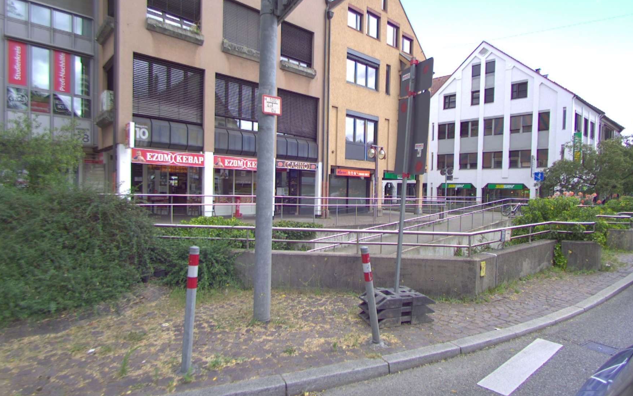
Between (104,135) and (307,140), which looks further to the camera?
(307,140)

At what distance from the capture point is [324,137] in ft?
64.9

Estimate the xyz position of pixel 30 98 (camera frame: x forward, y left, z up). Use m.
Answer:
(14.88, 11.93, 4.00)

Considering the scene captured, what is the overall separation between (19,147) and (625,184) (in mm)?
36139

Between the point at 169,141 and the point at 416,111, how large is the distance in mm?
12520

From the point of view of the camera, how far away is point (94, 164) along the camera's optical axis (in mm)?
17164

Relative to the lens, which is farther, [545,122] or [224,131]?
[545,122]

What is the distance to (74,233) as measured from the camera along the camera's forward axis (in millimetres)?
4662

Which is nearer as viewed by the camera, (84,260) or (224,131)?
(84,260)

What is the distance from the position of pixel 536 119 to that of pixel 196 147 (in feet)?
107

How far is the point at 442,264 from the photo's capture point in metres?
14.9

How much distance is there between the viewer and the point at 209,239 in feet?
17.3

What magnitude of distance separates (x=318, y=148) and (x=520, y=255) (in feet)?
47.0

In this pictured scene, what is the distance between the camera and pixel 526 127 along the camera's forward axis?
35984 millimetres

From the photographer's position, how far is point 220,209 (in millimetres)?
18677

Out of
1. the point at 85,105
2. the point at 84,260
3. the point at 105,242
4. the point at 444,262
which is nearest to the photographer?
the point at 84,260

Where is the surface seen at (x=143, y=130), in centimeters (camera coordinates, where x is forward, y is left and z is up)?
(1377, 664, 249)

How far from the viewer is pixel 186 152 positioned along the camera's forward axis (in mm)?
14866

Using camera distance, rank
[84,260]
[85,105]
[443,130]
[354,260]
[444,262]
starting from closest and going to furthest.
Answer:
[84,260]
[354,260]
[444,262]
[85,105]
[443,130]

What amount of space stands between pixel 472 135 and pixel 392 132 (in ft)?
61.9

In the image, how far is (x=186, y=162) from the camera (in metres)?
14.9

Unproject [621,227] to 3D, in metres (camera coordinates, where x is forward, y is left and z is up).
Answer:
(10.40, -8.73, -0.82)

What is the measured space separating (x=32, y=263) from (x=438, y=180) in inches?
1611
